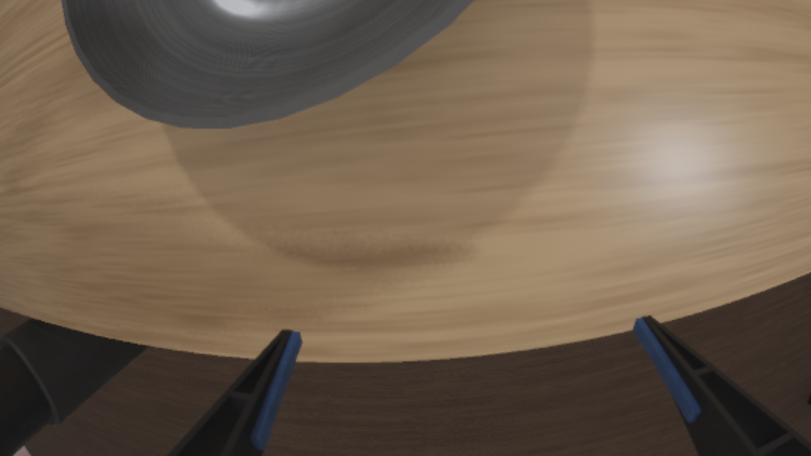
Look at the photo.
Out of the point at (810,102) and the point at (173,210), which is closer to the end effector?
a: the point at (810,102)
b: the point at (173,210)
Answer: b
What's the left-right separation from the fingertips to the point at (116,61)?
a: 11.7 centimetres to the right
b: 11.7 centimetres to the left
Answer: b
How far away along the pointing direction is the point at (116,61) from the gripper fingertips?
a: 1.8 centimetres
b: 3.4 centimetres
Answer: b
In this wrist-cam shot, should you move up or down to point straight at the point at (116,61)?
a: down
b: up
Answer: b
